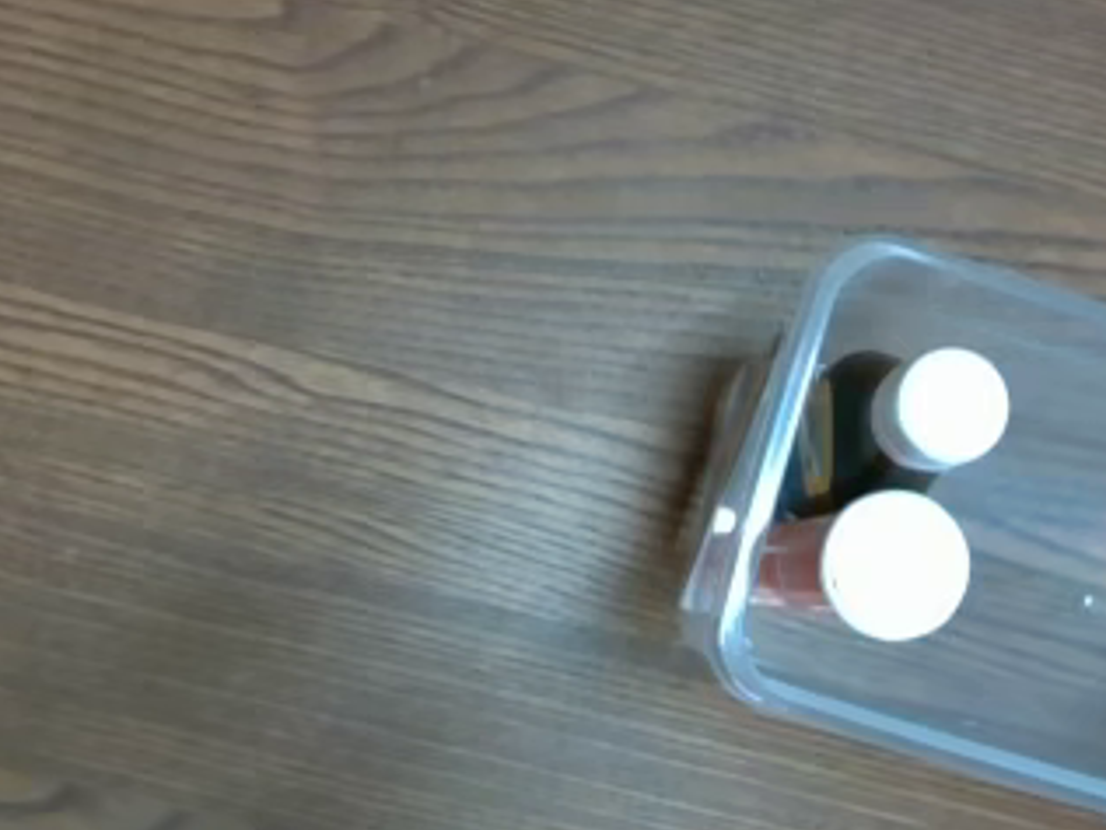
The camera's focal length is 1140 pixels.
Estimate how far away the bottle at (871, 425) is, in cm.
30.9
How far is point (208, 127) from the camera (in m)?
0.395
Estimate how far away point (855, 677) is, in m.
0.407
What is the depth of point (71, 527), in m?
0.388
